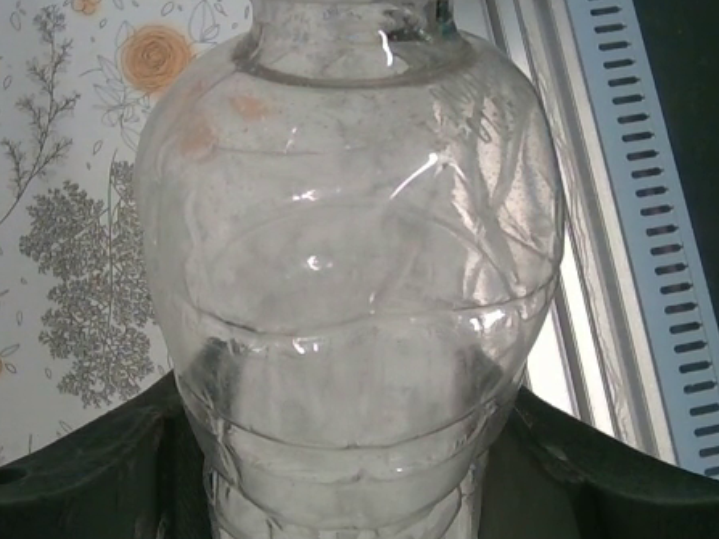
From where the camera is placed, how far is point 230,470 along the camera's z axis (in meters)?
0.090

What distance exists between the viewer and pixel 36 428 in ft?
1.029

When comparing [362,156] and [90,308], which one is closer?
[362,156]

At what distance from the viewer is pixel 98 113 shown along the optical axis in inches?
13.44

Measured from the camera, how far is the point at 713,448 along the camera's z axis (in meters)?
0.339

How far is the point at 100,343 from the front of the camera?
32.3 cm

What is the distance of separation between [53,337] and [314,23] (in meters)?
0.300

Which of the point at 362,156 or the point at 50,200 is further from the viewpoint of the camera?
the point at 50,200

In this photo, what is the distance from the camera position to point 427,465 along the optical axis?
8.4 centimetres

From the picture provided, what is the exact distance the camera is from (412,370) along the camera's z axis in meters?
0.076

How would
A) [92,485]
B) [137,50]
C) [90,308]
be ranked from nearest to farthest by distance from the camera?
[92,485], [90,308], [137,50]

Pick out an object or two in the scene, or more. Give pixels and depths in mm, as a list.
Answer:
- colourless bottle [346, 264]: 71 mm

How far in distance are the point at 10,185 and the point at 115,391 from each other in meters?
0.125

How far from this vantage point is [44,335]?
321 mm

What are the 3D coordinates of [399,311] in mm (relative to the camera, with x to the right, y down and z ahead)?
(5, 5, 74)

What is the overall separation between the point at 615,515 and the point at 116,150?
13.16 inches

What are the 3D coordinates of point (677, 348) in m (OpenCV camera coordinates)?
(0.173, 0.043, 0.346)
